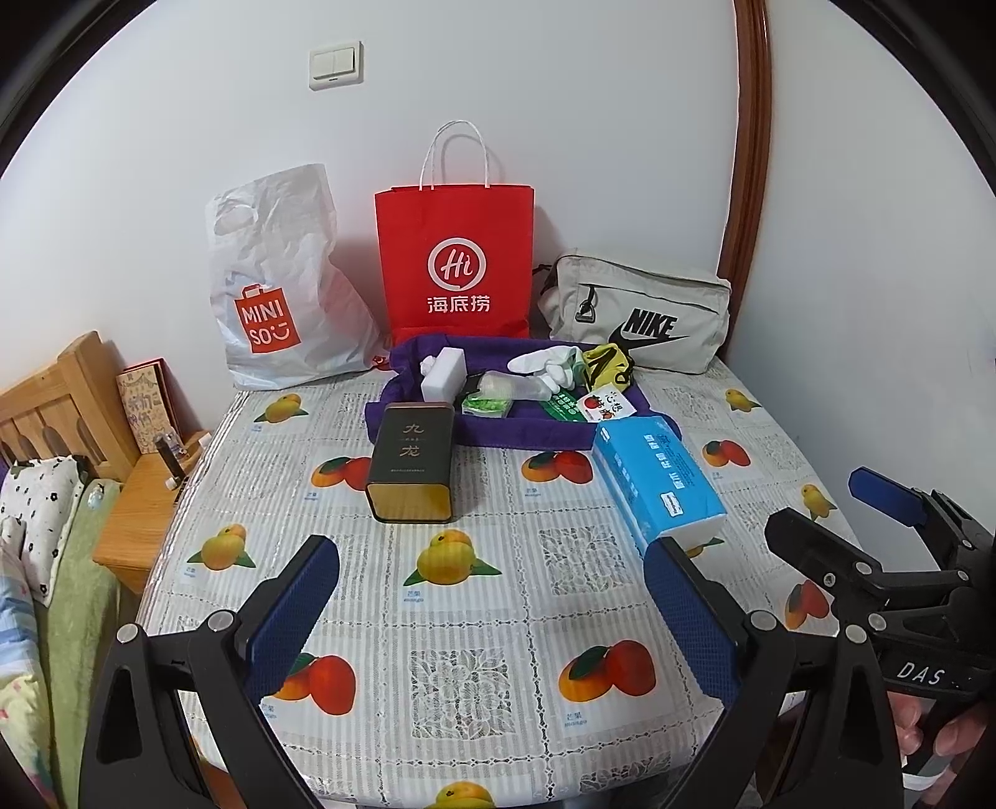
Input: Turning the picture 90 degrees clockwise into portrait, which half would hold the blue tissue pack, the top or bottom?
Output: bottom
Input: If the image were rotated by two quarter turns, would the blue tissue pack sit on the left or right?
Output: left
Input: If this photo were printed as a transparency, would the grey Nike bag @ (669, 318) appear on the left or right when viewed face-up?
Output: right
